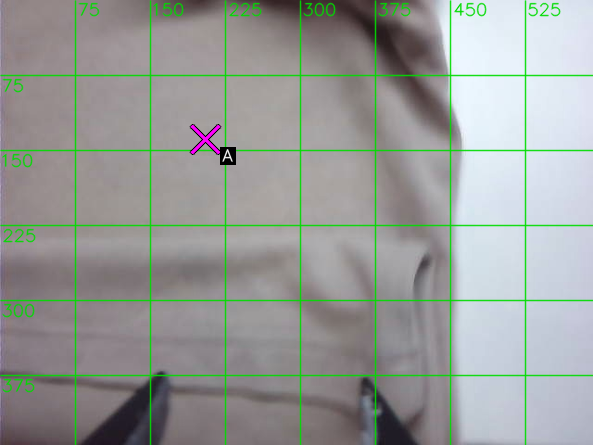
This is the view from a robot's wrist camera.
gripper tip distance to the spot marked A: 13.5 cm
